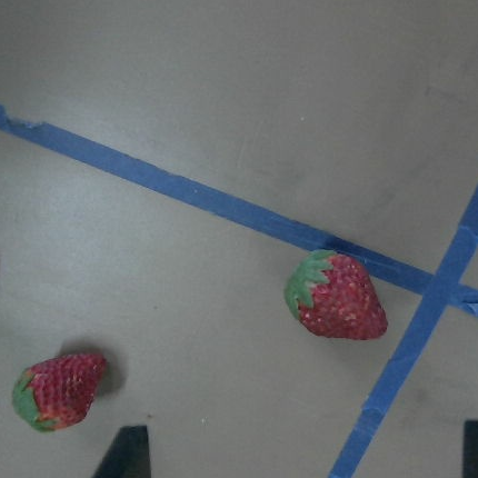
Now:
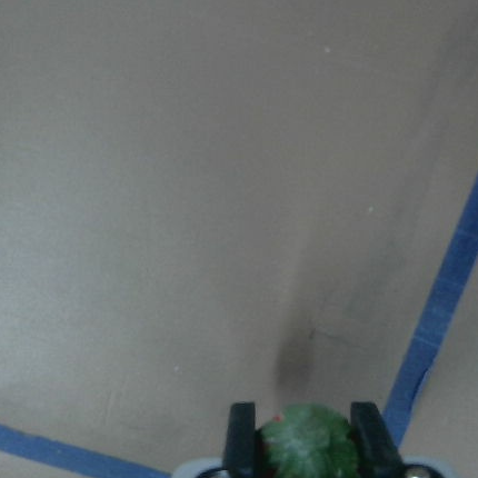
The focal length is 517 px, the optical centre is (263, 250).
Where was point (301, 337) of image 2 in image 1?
[418, 93]
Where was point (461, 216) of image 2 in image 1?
out of view
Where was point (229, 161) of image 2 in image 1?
out of view
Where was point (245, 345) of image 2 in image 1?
[366, 98]
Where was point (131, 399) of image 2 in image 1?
[261, 145]
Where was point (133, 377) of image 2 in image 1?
[265, 124]
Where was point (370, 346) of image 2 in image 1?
out of view
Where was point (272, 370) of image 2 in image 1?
[388, 124]
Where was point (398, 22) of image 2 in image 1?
out of view
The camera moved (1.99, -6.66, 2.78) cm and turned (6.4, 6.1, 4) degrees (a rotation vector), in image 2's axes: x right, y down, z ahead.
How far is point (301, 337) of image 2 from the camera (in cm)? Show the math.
Match in image 1: (418, 93)
Lens distortion: small
Without the rotation = (418, 93) rotated by (-6.4, -6.1, -4) degrees = (348, 149)
Shift in y = 149 - 337 = -188 px
Pixels from centre = 149 - 250 = -101 px
Depth = (focal length × move down - pixels from centre × move ahead) / shift = (517 × (-6.66) - (-101) × 2.78) / (-188) = (-3443.22 - (-280.78)) / (-188) = -3162.44 / (-188) = 16.8 cm
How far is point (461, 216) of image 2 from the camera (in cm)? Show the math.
Match in image 1: out of view, so can't triangulate
Depth by eye ≈ 16.1 cm
